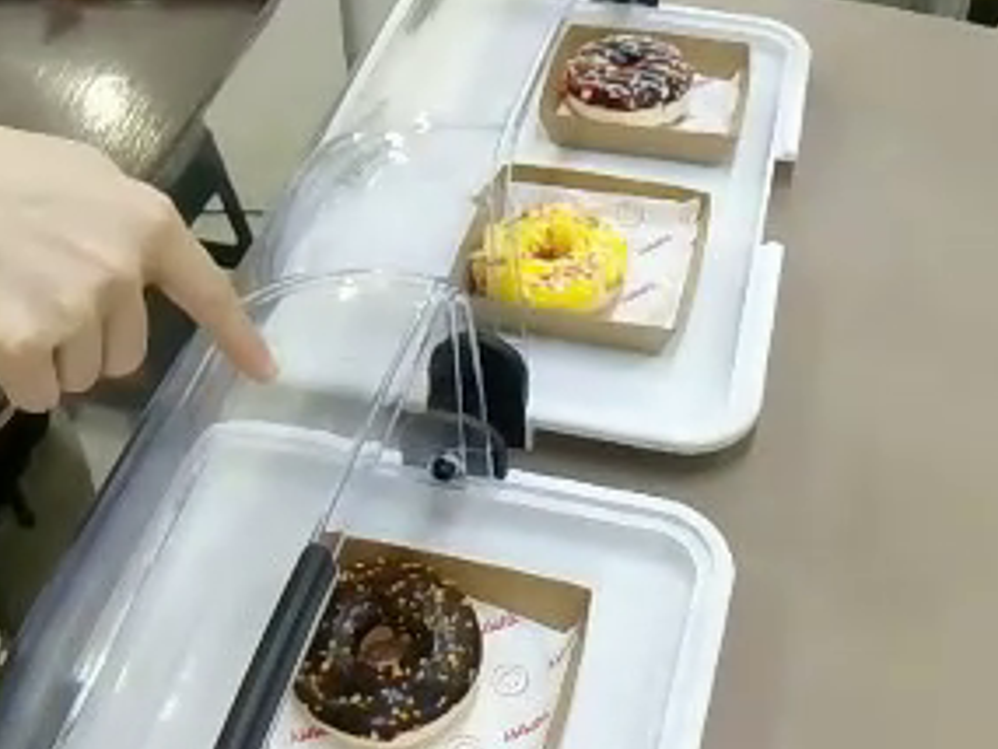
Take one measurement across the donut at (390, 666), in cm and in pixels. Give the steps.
True size ≈ 9.0 cm
Opposite edges: (360, 741), (432, 570)
Size in the image = √((432 − 360)² + (741 − 570)²) = 186 px
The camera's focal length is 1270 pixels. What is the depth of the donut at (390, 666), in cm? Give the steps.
Distance = focal length × true size / size in the image = 1270 × 9.0 / 186 = 61.5 cm
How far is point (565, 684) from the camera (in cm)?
60.2
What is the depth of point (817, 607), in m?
0.649
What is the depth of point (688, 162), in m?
0.865
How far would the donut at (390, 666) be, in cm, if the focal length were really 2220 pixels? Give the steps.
Distance = focal length × true size / size in the image = 2220 × 9.0 / 186 = 107.4 cm
